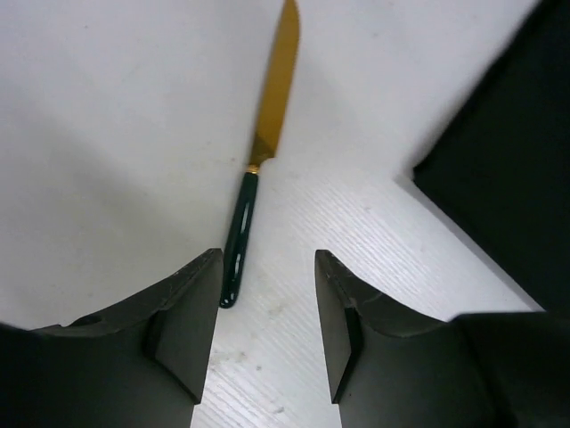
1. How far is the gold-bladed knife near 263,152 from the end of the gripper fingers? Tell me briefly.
About 8.4 centimeters.
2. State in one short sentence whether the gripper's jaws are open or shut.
The gripper's jaws are open.
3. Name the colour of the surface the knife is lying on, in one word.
White
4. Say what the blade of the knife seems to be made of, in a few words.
Shiny gold-coloured metal
